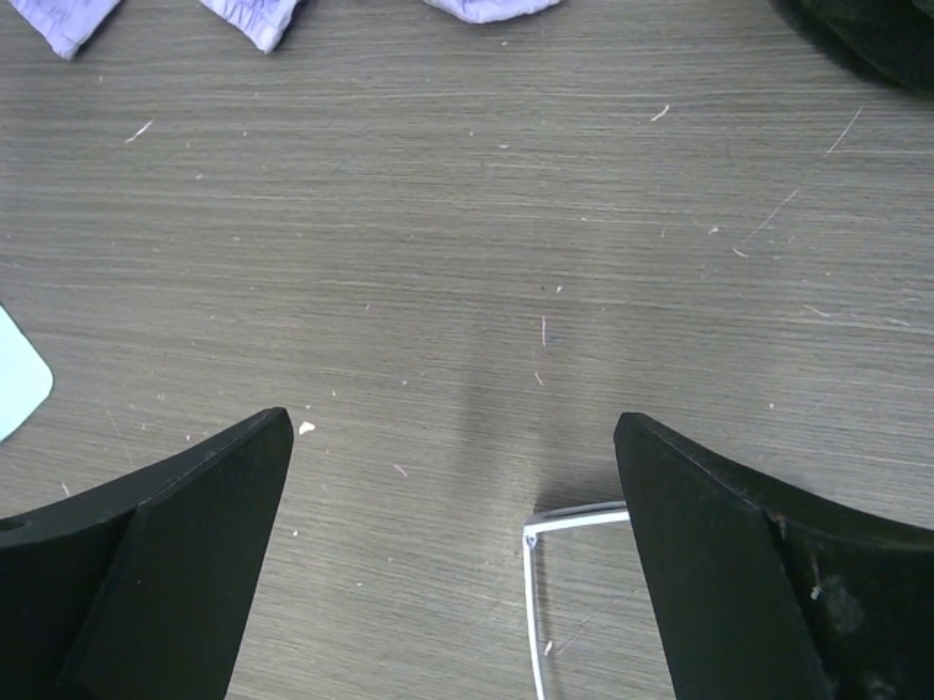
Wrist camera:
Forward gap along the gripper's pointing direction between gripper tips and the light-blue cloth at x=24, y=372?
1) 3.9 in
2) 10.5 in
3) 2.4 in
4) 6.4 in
4) 6.4 in
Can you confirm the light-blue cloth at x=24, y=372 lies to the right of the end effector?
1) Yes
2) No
2) No
